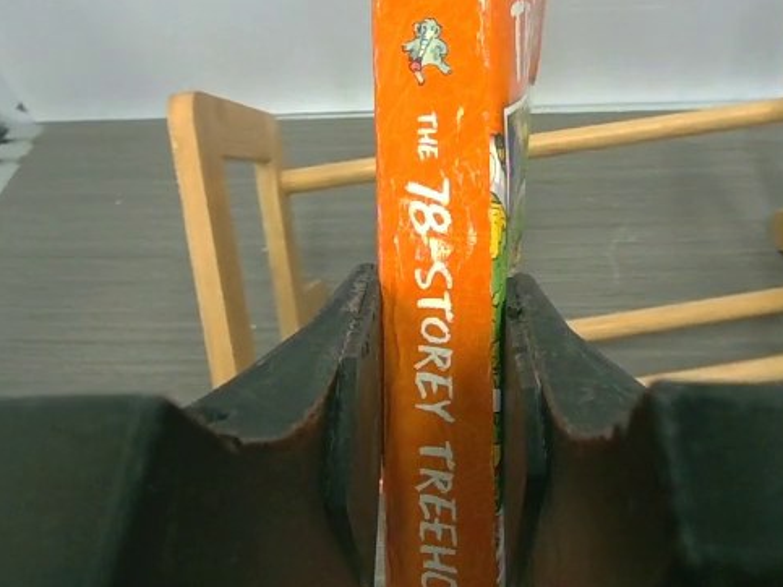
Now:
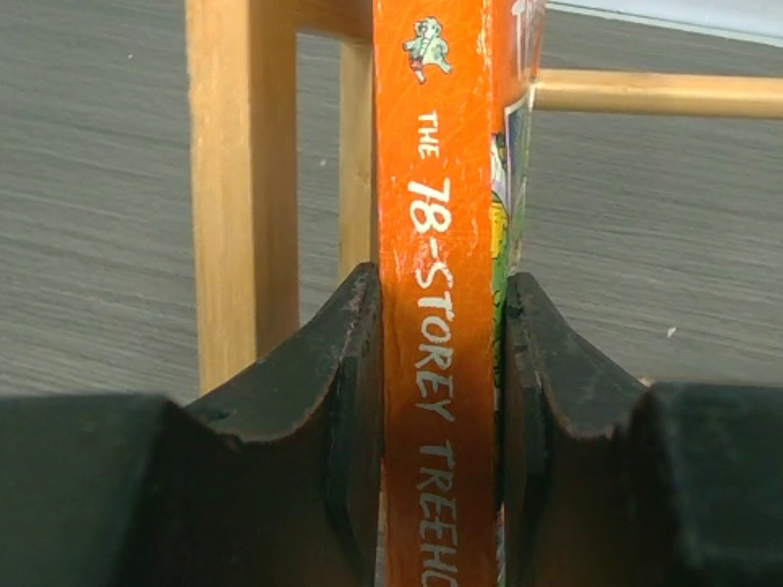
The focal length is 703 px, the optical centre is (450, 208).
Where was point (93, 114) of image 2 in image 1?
[98, 246]
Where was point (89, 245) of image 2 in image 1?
[112, 333]
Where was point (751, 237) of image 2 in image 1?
[558, 241]
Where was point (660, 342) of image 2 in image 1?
hidden
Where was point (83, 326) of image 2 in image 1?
[117, 385]
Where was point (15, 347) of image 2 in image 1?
hidden
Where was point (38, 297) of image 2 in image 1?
[81, 373]
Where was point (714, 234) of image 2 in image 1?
[533, 244]
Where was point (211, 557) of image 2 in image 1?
on the gripper
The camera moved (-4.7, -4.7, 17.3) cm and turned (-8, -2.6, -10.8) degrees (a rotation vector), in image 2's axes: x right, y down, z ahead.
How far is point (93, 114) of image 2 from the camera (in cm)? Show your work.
Match in image 1: (98, 246)
Lens distortion: small
Corrected for the turn = (98, 246) rotated by (8, 2.6, 10.8) degrees = (142, 85)
Shift in x = 142 - 93 = 49 px
Pixels from centre = 142 - 450 = -308 px
Depth = (focal length * move right - pixels from centre * move ahead) / shift = (703 * (-4.7) - (-308) * 17.3) / 49 = (-3304.1 - (-5328.4)) / 49 = 2024.3 / 49 = 41.3 cm
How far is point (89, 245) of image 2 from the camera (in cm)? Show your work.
Match in image 1: (112, 333)
Lens distortion: small
Corrected for the turn = (112, 333) rotated by (8, 2.6, 10.8) degrees = (145, 172)
Shift in y = 172 - 245 = -73 px
Pixels from centre = 172 - 208 = -36 px
Depth = (focal length * move down - pixels from centre * move ahead) / shift = (703 * (-4.7) - (-36) * 17.3) / (-73) = (-3304.1 - (-622.8)) / (-73) = -2681.3 / (-73) = 36.7 cm
